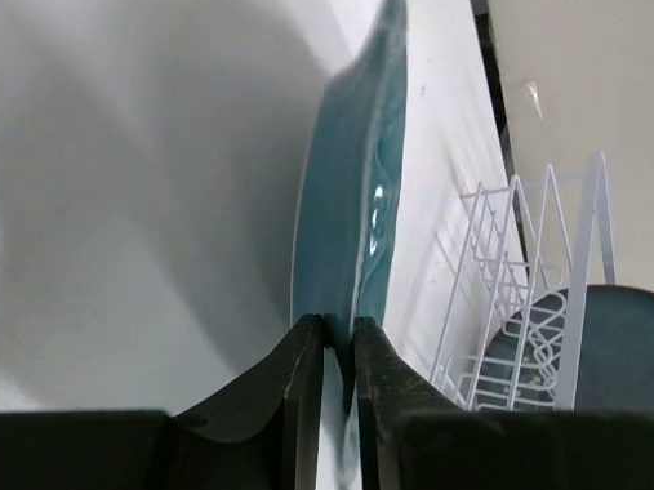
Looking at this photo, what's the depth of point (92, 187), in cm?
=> 16.3 cm
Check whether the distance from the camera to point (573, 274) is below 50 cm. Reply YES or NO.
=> YES
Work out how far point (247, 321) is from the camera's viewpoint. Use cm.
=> 21.9 cm
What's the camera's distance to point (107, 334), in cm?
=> 16.6 cm
